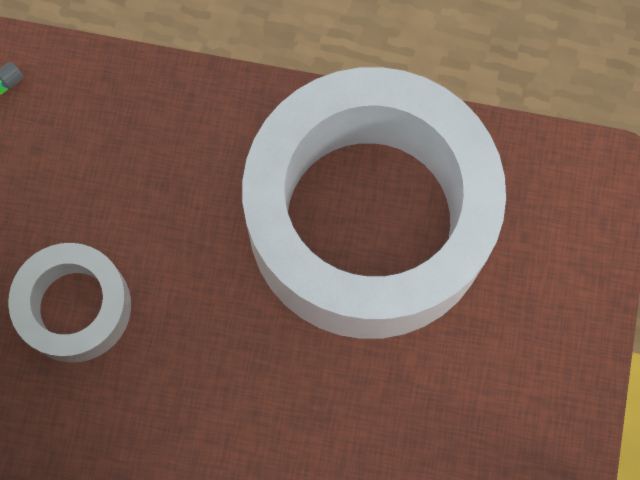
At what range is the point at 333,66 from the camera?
4.456 feet

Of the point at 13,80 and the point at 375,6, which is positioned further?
the point at 375,6

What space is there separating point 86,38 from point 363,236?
167mm

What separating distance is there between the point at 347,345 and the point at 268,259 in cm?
6.5

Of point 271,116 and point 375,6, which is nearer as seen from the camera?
point 271,116

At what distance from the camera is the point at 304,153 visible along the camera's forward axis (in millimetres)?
494

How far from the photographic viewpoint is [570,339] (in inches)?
19.70

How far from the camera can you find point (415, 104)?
0.478 metres

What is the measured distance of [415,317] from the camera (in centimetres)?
46.5

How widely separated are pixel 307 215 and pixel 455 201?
0.229ft

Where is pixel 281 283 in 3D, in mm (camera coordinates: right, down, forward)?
(-16, 18, 461)

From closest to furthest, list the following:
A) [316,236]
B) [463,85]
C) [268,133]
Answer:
[268,133] < [316,236] < [463,85]

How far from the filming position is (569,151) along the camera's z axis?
523mm

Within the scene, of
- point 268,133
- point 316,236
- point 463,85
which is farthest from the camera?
point 463,85

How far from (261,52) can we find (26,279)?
912 millimetres

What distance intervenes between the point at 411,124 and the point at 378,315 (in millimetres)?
90

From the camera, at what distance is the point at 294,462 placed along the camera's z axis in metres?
0.486

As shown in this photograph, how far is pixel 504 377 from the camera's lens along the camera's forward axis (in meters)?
0.496

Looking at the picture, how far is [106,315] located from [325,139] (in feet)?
0.411

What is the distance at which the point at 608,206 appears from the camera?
51.7 centimetres

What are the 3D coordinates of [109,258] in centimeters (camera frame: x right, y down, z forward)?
(-9.7, 0.9, 50.9)

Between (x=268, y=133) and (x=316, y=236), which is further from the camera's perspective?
(x=316, y=236)

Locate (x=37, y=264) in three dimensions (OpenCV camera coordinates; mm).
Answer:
(-125, 11, 489)
